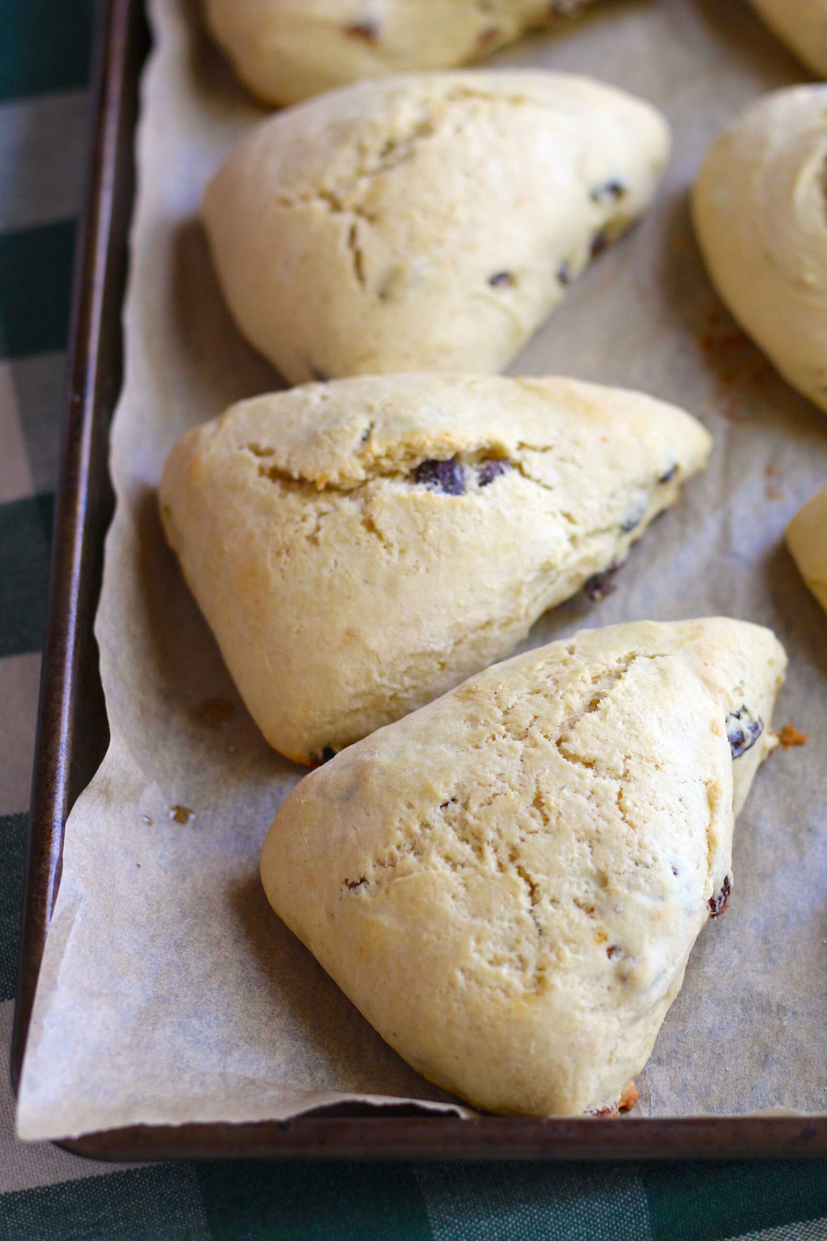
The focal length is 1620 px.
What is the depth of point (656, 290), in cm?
35.2
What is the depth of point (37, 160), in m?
0.385
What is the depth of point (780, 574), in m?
0.316
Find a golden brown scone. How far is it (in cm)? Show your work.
Position in the image: (406, 531)
Opposite edges: (201, 606), (699, 427)
Apparent size = sqrt((699 - 201)^2 + (606 - 427)^2) = 529 px
Physical size: about 9.5 cm
Distance from the camera = focal length * physical size / apparent size = 1620 * 9.5 / 529 = 29.1 cm
